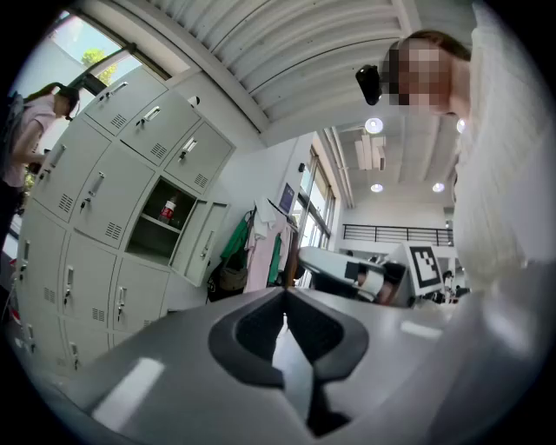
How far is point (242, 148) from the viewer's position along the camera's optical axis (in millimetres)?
1397

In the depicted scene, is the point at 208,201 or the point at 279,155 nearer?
the point at 208,201

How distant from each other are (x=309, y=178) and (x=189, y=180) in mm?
3666

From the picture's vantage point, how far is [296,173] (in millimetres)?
2444

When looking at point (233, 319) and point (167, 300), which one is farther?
point (167, 300)

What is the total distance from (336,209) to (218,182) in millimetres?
5835

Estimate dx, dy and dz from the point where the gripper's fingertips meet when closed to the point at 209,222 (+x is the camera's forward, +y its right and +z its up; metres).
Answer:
(0.500, -0.358, 0.053)

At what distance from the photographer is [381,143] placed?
300.7 cm

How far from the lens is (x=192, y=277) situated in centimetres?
51.5

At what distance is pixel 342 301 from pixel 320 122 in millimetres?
1538

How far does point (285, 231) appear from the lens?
4.599 ft

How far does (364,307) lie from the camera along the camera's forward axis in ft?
0.205

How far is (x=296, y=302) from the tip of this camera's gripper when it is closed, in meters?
0.022

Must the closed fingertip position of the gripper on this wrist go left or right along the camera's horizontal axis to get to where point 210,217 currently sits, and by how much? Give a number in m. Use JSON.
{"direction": "left", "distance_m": 0.361}

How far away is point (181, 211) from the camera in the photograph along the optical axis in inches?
35.56

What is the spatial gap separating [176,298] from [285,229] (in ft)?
3.906

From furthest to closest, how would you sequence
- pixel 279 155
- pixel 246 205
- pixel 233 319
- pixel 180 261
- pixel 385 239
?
pixel 385 239
pixel 279 155
pixel 246 205
pixel 180 261
pixel 233 319

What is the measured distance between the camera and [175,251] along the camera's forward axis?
1.943 ft

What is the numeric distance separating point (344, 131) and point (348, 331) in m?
4.837

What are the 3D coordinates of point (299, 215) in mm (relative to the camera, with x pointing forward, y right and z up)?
(3441, 514, 207)

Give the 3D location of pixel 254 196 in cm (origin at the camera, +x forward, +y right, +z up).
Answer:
(161.7, -31.4, 32.9)

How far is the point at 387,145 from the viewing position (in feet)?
9.398

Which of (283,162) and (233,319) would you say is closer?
(233,319)

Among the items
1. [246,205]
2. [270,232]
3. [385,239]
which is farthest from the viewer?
[385,239]

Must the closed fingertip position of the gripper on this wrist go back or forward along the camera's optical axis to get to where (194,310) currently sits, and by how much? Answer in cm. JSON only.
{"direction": "back", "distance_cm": 4.8}

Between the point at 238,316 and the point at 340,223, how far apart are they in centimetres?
653.6

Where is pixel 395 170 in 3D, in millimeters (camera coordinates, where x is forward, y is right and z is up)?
(3368, 3867, 1746)
